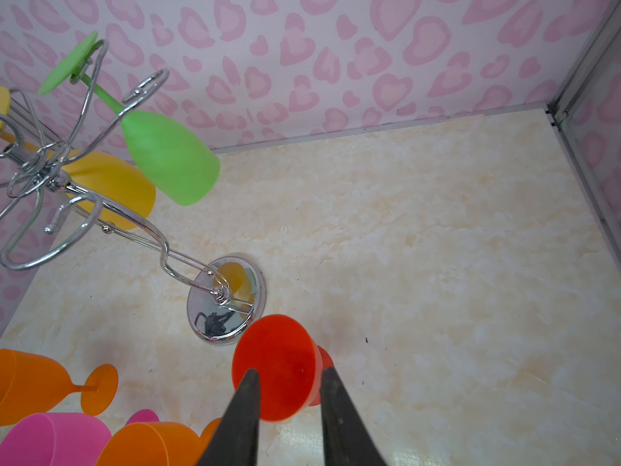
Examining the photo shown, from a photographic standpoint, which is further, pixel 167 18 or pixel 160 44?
pixel 160 44

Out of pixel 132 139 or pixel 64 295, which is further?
pixel 64 295

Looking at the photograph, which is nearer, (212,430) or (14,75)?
(212,430)

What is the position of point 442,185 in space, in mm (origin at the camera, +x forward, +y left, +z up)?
(478, -227, 78)

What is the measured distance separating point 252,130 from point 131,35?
0.279 meters

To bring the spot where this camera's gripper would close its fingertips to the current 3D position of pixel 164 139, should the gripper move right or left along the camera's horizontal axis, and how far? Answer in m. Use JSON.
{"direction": "left", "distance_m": 0.156}

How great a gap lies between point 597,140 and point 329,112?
45.8 centimetres

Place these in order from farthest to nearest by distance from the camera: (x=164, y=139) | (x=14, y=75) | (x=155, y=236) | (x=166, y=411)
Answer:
1. (x=14, y=75)
2. (x=166, y=411)
3. (x=164, y=139)
4. (x=155, y=236)

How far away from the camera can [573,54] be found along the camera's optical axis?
0.466 meters

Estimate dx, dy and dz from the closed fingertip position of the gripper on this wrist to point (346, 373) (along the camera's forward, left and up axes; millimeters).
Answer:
(278, -59, -134)

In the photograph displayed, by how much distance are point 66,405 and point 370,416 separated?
0.523 m

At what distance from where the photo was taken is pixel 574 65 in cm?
47.5

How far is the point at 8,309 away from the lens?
0.595 m

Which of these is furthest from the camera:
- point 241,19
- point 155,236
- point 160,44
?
point 160,44

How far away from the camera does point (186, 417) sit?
1.255 ft

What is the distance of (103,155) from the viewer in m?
0.298

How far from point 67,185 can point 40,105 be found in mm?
679

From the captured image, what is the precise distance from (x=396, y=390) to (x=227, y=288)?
0.949ft

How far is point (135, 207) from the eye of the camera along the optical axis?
1.052ft

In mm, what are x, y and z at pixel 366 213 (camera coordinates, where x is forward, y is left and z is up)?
(483, -98, 33)

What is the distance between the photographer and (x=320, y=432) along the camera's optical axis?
34.6 centimetres

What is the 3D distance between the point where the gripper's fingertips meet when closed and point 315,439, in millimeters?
322

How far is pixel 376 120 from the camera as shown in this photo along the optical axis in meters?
0.588

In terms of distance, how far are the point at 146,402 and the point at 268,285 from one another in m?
0.265

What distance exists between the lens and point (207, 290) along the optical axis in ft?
1.367

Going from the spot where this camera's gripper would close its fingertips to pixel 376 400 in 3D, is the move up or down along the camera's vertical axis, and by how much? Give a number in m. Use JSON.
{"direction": "down", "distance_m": 0.156}

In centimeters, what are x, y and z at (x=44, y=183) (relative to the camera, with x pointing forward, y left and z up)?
(17.5, 19.6, 3.4)
